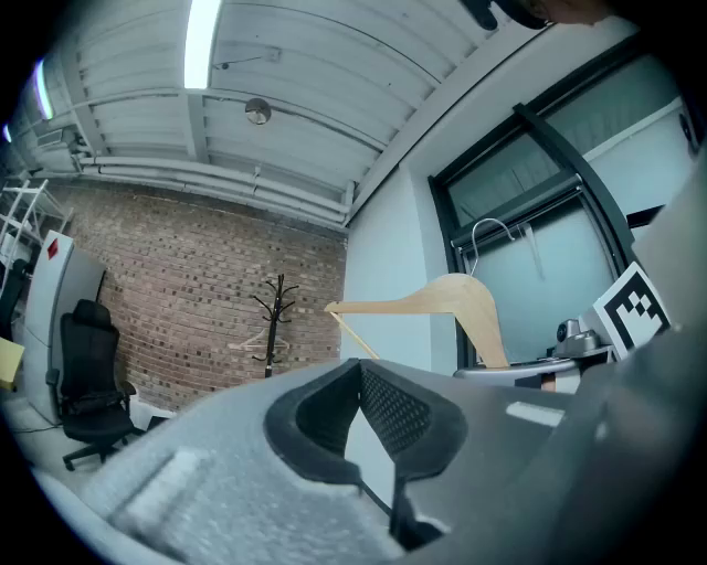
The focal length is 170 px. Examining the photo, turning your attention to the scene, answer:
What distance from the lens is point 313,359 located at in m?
1.474

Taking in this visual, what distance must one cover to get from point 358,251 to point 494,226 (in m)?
1.200

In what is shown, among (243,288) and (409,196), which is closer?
(409,196)

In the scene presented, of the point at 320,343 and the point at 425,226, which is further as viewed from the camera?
the point at 320,343

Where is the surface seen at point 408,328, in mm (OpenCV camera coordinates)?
(299, 275, 895)

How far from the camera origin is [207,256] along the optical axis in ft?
4.079

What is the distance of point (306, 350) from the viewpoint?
146.9 cm

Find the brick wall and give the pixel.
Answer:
(278,320)

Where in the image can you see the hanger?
(442, 304)

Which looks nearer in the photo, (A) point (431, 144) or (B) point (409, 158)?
(A) point (431, 144)

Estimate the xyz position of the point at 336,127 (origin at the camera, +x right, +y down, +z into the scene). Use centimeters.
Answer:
(-15.7, -128.5, 111.0)

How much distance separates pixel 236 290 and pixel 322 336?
90.4cm

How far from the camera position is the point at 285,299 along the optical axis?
1.508 m

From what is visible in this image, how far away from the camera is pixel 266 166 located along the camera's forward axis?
1444 mm

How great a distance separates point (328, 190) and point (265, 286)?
1276mm

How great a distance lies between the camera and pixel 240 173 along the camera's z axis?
1144mm

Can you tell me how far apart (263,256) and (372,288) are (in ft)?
3.600

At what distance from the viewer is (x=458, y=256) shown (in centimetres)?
96.9

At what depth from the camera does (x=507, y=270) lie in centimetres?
74.9
